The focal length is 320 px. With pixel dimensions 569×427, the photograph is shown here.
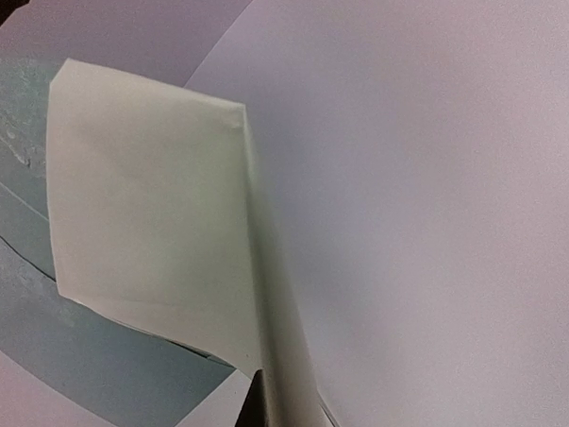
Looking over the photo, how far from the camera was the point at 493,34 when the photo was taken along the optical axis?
394mm

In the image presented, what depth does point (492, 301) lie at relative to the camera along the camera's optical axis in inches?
16.58

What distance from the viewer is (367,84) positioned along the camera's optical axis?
51.7 cm

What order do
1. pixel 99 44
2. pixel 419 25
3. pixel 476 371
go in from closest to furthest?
pixel 476 371
pixel 419 25
pixel 99 44

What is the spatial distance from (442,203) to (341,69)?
0.292 meters

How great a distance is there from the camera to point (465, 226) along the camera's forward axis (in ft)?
1.462

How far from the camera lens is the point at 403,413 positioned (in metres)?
0.496

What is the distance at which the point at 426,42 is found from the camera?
0.456 meters

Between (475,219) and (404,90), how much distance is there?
0.772ft

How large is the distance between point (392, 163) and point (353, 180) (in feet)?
0.242

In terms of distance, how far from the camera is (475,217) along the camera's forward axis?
0.437 metres

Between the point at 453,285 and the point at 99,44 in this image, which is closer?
the point at 453,285

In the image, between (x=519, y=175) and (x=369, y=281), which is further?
(x=369, y=281)

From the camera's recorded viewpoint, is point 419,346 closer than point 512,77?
No

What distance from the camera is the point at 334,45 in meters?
0.543

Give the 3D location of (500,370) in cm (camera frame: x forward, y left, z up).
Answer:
(40.6, -35.4, -25.4)

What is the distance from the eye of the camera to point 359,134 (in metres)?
0.531

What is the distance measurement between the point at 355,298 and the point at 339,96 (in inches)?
13.98

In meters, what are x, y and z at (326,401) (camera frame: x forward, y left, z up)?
(0.583, -0.087, -0.383)

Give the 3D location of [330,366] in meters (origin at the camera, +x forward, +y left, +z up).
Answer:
(0.577, -0.091, -0.294)

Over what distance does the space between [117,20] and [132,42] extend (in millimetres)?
68

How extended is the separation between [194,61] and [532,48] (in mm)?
708

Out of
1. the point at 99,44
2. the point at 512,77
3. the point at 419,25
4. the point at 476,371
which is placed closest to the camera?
the point at 512,77
